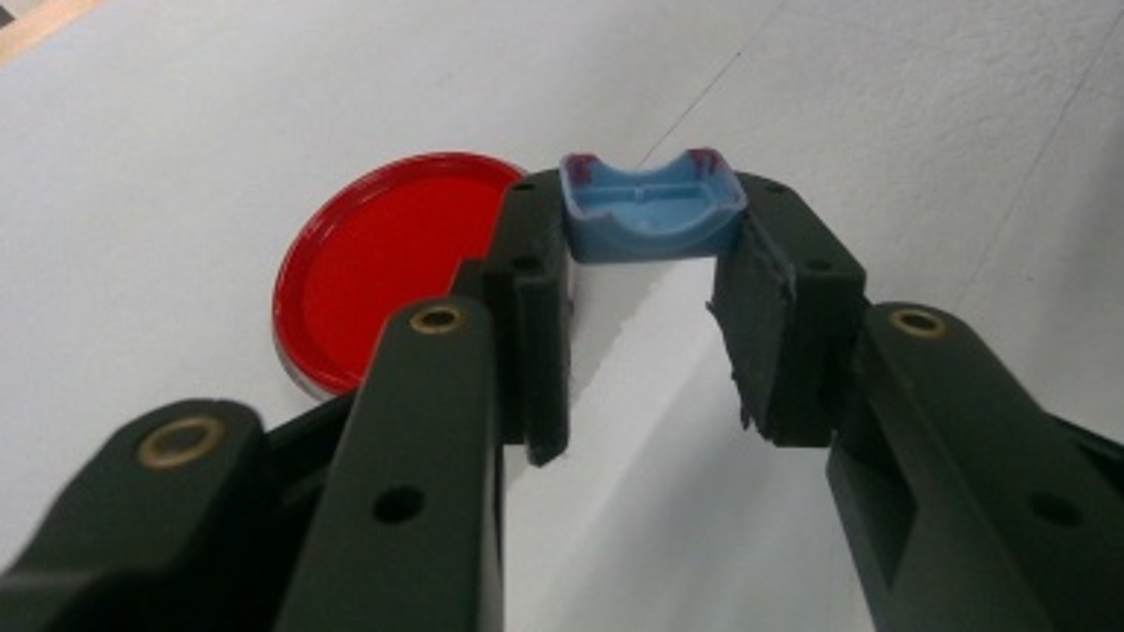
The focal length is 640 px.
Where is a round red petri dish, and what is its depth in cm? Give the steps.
Position in the image: (405, 223)
Edges: (281, 355), (475, 156)
Apparent size = √((475 - 281)² + (355 - 156)²) = 278 px
Real size ≈ 7.2 cm
Depth = focal length · real size / apparent size = 640 · 7.2 / 278 = 16.6 cm
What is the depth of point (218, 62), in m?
0.26
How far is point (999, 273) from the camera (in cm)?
15.0
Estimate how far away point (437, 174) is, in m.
0.18
